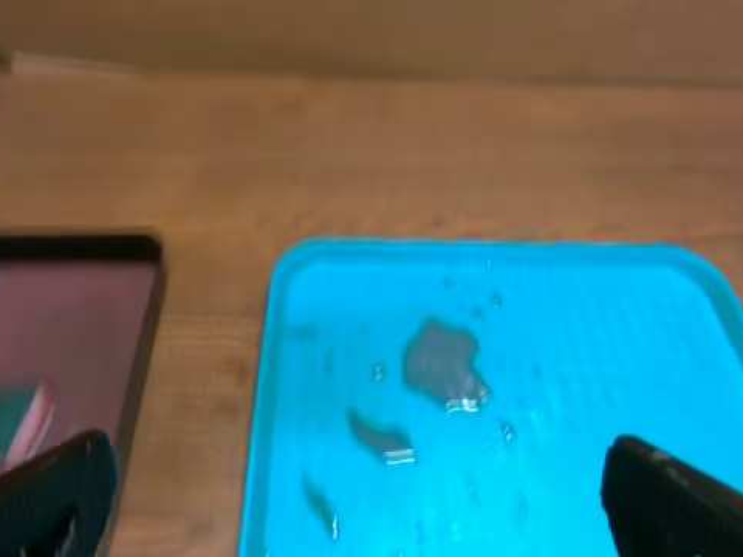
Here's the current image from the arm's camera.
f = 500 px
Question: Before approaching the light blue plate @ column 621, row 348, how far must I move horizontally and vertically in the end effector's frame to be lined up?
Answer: right: 0.222m, then down: 0.166m

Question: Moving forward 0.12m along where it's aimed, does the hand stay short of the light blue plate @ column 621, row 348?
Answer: yes

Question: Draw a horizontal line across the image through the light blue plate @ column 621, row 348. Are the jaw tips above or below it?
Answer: below

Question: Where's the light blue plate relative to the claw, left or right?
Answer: right

